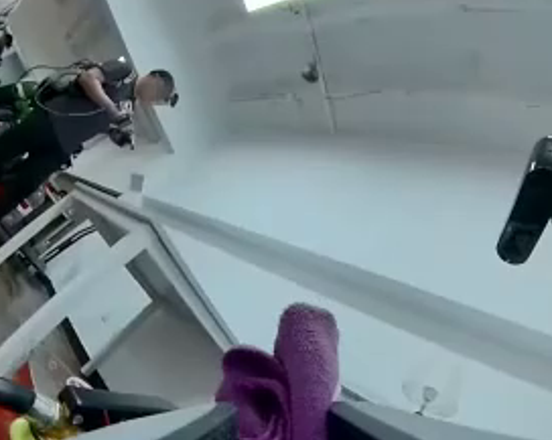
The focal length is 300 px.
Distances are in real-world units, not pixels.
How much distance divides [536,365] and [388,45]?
8.267ft

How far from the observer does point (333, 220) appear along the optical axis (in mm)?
1987

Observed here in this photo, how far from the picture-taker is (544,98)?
1750mm

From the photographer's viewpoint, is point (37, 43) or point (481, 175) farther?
point (37, 43)

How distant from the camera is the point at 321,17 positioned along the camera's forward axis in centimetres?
260.1

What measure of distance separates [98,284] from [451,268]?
151.3cm

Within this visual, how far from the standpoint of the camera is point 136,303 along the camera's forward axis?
2.077 metres

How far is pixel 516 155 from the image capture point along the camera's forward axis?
1.998 metres

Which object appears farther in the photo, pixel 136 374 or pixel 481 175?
pixel 481 175

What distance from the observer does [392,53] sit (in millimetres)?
2397

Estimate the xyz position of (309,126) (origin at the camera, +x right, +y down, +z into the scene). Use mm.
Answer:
(357, -1009, 3268)

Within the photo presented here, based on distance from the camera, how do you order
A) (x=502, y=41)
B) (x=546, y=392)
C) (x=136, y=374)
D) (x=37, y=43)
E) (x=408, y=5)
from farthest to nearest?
1. (x=37, y=43)
2. (x=408, y=5)
3. (x=502, y=41)
4. (x=136, y=374)
5. (x=546, y=392)

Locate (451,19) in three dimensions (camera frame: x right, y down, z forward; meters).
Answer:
(1.306, -1.553, 1.965)

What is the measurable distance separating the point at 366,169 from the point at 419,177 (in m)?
0.429

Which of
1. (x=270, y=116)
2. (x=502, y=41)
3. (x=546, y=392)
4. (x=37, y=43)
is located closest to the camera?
(x=546, y=392)

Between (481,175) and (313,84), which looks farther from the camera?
(313,84)

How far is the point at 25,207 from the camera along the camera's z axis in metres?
2.329

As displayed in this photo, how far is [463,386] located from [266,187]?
6.578 feet

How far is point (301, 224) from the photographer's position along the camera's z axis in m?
2.051

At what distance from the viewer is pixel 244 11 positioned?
9.846 ft

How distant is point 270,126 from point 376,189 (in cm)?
190.9

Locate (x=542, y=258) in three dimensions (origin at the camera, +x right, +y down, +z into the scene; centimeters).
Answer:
(135.6, 16.2, 126.5)

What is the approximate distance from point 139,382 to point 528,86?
3.247 metres
